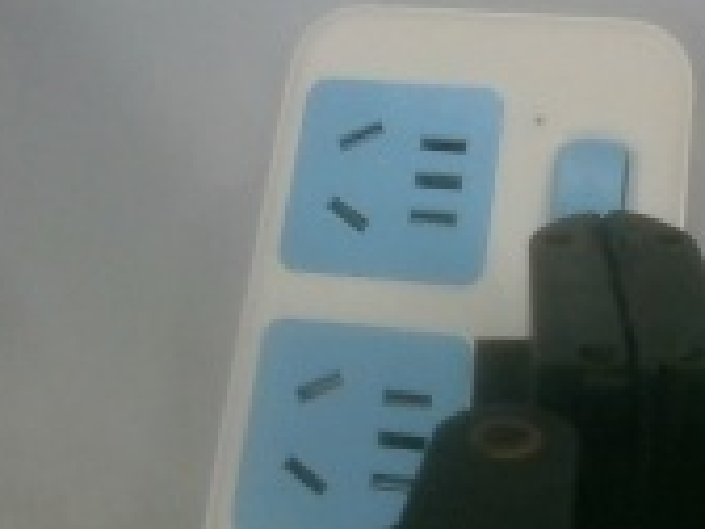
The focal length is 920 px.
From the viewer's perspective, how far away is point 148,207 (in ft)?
0.66

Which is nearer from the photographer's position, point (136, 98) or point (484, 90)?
point (484, 90)

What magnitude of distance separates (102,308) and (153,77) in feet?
0.17

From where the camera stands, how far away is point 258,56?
201mm

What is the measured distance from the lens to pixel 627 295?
0.300ft

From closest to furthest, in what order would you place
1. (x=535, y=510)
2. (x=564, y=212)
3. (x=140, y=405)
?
(x=535, y=510), (x=564, y=212), (x=140, y=405)

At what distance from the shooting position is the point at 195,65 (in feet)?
0.67

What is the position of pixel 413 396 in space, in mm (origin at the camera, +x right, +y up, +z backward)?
(10, -21, -147)

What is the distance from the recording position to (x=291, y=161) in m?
0.16

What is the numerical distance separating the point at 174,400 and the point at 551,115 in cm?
9.4

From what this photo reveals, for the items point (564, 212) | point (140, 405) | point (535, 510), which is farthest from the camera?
point (140, 405)

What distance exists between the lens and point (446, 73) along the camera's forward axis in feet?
0.51

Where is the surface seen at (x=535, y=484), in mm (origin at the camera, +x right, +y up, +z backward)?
(14, -16, -67)

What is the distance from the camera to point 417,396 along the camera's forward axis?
0.480 feet

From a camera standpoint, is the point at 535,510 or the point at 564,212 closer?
the point at 535,510

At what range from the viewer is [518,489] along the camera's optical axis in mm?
67

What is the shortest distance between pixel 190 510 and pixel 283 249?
59 millimetres

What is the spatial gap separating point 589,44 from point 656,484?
0.09 meters

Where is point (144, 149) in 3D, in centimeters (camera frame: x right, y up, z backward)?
(-4.3, 2.5, -20.3)

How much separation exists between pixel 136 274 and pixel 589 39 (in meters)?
0.10

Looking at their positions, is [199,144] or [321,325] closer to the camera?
[321,325]

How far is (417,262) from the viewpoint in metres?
0.15
